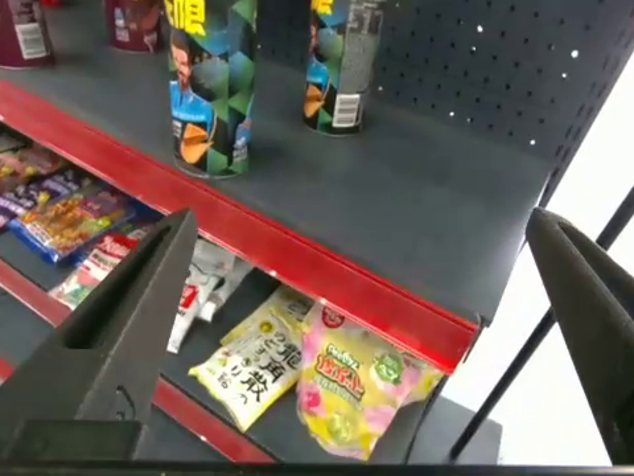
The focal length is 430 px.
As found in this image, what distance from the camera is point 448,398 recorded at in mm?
1210

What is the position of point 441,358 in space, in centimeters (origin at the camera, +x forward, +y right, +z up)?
(29.6, 8.6, -8.4)

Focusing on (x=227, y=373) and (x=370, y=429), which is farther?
(x=227, y=373)

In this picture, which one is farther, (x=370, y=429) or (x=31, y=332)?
(x=31, y=332)

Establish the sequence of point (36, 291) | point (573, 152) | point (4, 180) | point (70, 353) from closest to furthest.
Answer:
point (70, 353)
point (573, 152)
point (36, 291)
point (4, 180)

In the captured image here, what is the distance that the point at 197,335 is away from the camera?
73.4 centimetres

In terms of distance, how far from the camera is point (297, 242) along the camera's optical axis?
0.335m

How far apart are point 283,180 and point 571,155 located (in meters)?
0.339

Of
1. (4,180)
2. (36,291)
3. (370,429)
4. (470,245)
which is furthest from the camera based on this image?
(4,180)

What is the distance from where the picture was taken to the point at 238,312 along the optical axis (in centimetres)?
78.0

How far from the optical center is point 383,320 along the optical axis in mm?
312

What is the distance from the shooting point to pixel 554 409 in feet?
4.102

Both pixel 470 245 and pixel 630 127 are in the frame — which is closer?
pixel 470 245

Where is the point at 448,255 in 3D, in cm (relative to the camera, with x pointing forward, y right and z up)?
(33.1, 10.1, -1.4)

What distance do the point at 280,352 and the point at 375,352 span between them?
21.4cm

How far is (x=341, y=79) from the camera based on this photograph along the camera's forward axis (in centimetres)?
42.1

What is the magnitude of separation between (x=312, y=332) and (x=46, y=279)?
20.43 inches

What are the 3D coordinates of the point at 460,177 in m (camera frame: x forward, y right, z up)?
(0.433, 0.145, 0.060)

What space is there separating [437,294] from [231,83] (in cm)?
21.2

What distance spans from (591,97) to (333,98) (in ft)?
0.903

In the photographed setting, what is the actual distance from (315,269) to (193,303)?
465 millimetres

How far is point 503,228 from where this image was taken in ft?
1.221

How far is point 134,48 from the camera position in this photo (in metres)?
0.568
